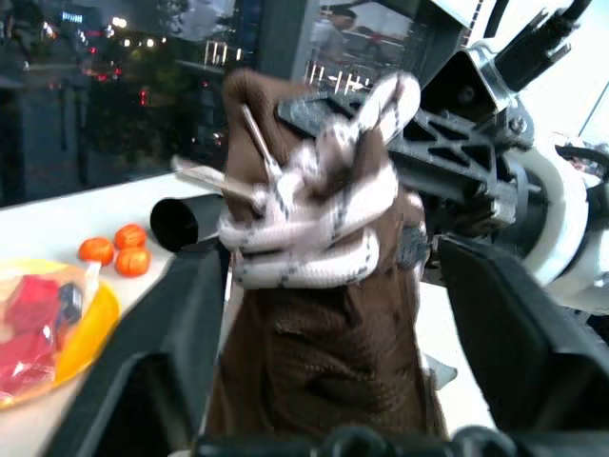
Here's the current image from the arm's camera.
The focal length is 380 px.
depth to the spot at pixel (306, 422): 89mm
measured depth of the spot at pixel (166, 246): 511mm
distance from camera to the spot at pixel (12, 281): 343mm
depth of the spot at pixel (157, 241): 521mm
